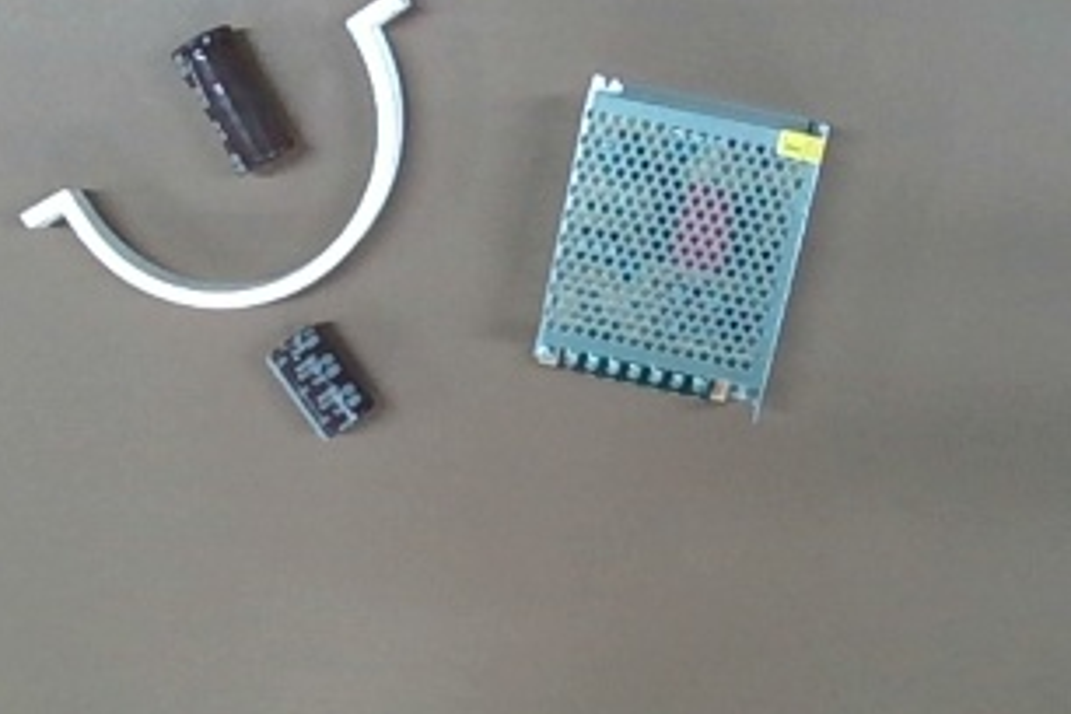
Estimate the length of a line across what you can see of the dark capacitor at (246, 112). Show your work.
True size ≈ 6.1 cm
Edge pixels: (202, 37), (275, 160)
Apparent size = √((275 − 202)² + (160 − 37)²) = 143 px
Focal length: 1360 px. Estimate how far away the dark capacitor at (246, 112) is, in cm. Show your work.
Depth = focal length × true size ÷ apparent size = 1360 × 6.1 ÷ 143 = 58.0 cm
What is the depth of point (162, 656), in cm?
66.4
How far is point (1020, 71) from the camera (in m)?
0.58
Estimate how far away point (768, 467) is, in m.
0.62
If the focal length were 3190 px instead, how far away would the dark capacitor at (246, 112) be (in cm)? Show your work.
Depth = focal length × true size ÷ apparent size = 3190 × 6.1 ÷ 143 = 136.1 cm
